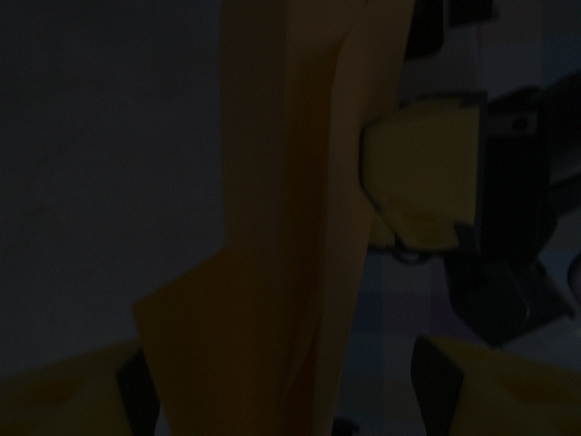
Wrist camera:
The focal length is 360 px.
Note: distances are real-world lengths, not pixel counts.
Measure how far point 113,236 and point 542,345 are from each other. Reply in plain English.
distance from point 113,236 to point 542,345 is roughly 306mm
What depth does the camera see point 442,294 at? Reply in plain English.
Measured from the camera, point 442,294 is 636mm away.
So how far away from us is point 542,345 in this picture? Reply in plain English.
Measured from the camera, point 542,345 is 237mm away.
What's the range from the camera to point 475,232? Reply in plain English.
The camera's distance to point 475,232 comes out to 106mm.
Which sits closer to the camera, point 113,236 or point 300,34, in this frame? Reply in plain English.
Between point 300,34 and point 113,236, the nearer to the camera turns out to be point 300,34.
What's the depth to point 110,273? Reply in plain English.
Relative to the camera, point 110,273 sits at a depth of 253mm.
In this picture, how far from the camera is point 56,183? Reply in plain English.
From the viewpoint of this photo, point 56,183 is 214mm away.
